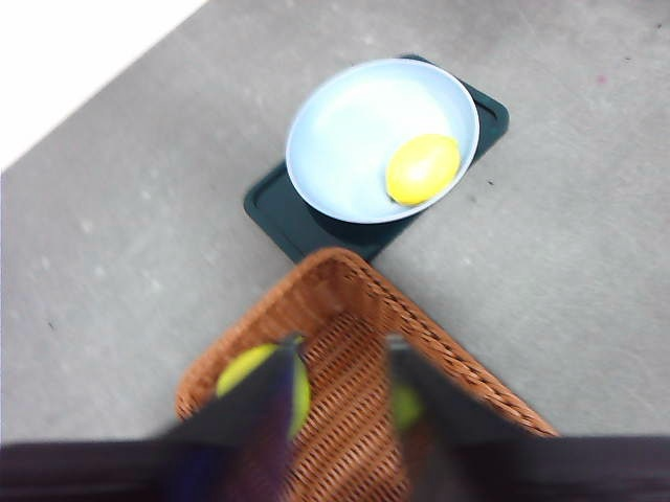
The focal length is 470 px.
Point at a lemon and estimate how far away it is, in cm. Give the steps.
Location: (424, 164)
Edges: (392, 197), (451, 138)
Size in the image = √((451 − 392)² + (197 − 138)²) = 83 px
Physical size ≈ 7.8 cm
Depth = focal length × physical size ÷ size in the image = 470 × 7.8 ÷ 83 = 44.2 cm
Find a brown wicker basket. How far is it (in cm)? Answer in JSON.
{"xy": [336, 300], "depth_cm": 44.3}
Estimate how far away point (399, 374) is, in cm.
10.8
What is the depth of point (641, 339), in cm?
37.8
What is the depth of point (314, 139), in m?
0.535
